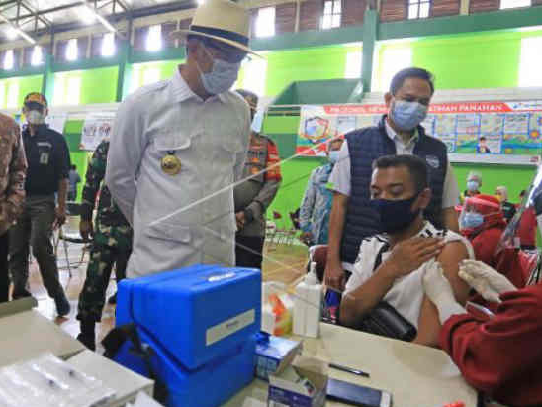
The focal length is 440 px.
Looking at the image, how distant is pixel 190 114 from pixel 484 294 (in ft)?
3.77

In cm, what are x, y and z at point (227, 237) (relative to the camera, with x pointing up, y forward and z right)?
(-13, 165, -16)

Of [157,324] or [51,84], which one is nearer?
[157,324]

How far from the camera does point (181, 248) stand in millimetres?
1504

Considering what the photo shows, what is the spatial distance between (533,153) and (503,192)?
136cm

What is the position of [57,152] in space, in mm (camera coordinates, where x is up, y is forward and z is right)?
(387, 3311, -1644)

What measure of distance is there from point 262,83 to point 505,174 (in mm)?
7316

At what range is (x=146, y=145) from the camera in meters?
1.57

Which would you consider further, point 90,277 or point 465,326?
point 90,277

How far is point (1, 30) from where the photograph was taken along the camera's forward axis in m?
17.6

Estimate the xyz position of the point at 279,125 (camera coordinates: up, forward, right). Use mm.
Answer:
(1798, 10211, 181)

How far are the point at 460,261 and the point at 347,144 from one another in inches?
33.4

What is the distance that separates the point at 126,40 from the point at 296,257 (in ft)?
35.9

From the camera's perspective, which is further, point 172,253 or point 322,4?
point 322,4

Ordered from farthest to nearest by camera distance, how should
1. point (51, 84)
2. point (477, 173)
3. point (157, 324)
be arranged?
1. point (51, 84)
2. point (477, 173)
3. point (157, 324)

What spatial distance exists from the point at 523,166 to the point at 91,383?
8.98 m

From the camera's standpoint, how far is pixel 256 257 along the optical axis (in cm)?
267

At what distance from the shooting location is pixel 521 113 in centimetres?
791

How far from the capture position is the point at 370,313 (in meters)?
1.55

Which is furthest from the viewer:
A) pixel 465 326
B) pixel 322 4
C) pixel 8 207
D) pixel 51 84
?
pixel 51 84

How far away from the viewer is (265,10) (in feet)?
41.7

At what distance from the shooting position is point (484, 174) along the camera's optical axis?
8.52 m

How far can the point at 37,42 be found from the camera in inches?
645
